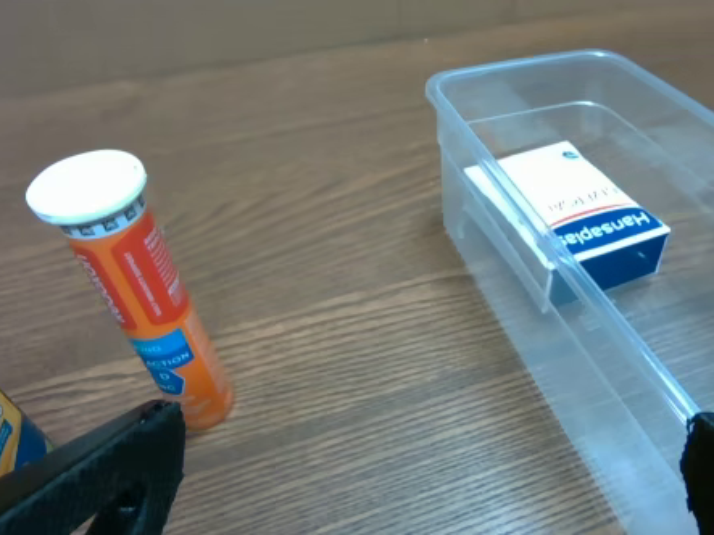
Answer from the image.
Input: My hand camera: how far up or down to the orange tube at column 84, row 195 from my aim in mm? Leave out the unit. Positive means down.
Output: -16
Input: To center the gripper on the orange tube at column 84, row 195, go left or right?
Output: left
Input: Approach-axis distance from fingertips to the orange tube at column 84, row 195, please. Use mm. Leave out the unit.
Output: 80
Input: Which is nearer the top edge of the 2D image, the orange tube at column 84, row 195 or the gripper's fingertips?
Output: the orange tube at column 84, row 195
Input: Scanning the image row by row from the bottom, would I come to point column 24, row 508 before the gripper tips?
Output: yes
